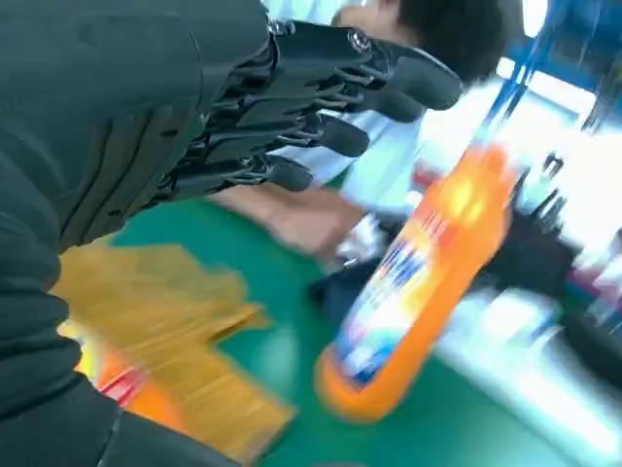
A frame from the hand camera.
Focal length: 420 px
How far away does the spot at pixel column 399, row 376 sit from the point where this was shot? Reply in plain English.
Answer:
About 0.375m.
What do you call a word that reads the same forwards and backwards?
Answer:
A palindrome
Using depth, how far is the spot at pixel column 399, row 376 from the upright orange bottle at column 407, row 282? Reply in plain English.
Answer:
That's roughly 0.087m.
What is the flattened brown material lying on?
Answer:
The green surface
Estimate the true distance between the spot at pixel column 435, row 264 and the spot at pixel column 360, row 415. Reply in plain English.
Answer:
About 0.158m apart.
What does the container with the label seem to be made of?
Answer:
Orange plastic
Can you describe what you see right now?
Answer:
A black robotic hand reaches over a green surface with an orange bottle and some brown cardboard-like material, while a person sits in the blurry background.
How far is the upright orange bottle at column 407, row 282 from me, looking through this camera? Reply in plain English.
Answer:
Somewhere near 0.367m.
